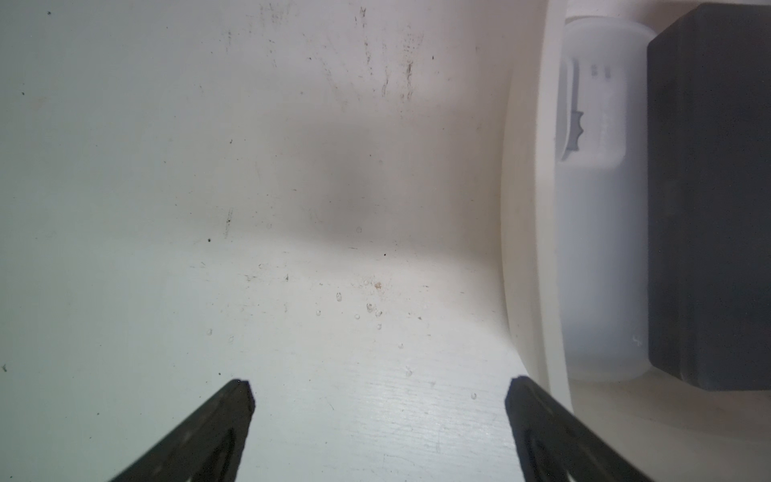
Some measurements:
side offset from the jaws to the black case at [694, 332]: right 16.8cm
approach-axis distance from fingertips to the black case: 4.5cm
